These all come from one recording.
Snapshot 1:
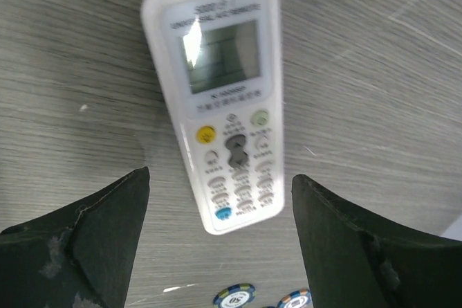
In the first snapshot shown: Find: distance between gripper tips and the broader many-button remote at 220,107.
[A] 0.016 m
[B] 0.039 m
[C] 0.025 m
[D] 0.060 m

[B]

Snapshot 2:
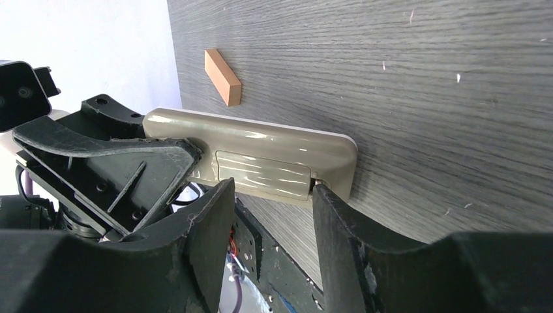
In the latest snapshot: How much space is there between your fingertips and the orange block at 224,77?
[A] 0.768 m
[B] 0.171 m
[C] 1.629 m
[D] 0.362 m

[B]

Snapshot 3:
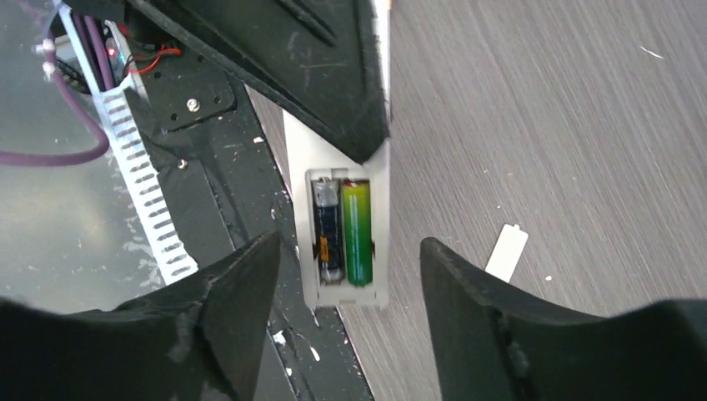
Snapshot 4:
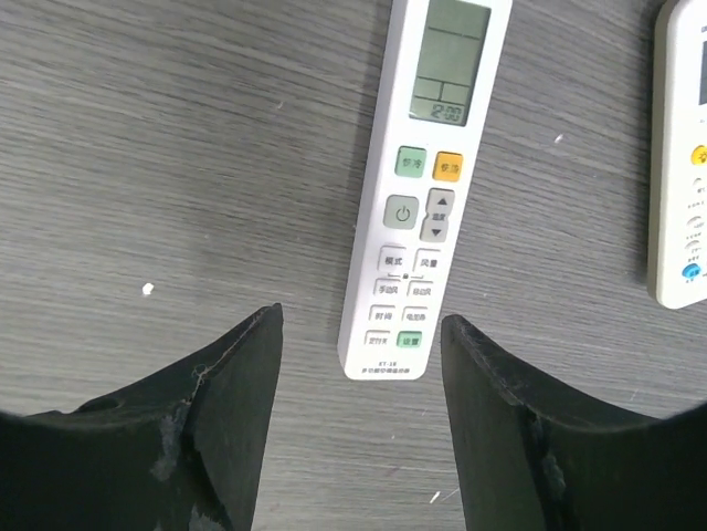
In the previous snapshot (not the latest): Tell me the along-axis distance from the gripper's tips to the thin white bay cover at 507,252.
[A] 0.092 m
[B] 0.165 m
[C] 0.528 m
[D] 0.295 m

[A]

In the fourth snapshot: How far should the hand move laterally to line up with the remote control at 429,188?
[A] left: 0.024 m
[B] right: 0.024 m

[B]

